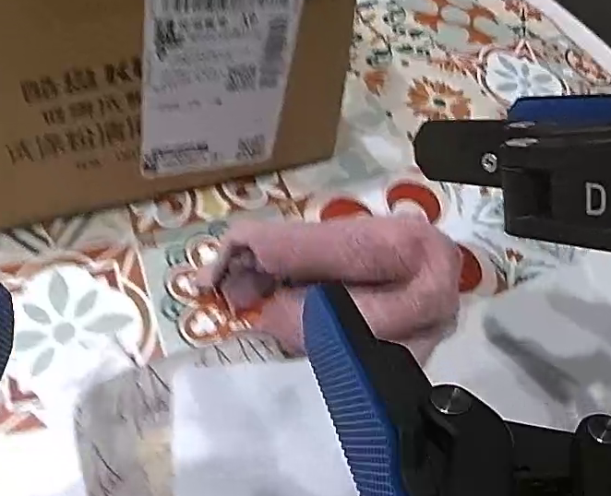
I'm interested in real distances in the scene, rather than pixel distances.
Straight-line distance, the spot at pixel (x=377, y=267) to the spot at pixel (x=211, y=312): 0.082 m.
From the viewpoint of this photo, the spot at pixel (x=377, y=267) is 0.259 m away.
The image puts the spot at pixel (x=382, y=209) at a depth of 0.325 m.
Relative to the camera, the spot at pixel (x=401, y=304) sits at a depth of 0.262 m.
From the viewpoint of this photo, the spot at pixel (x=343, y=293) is 0.119 m away.
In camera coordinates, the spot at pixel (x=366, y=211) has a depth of 0.323 m.
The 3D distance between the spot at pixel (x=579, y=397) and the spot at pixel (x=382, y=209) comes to 0.156 m.
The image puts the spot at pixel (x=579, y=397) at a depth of 0.267 m.
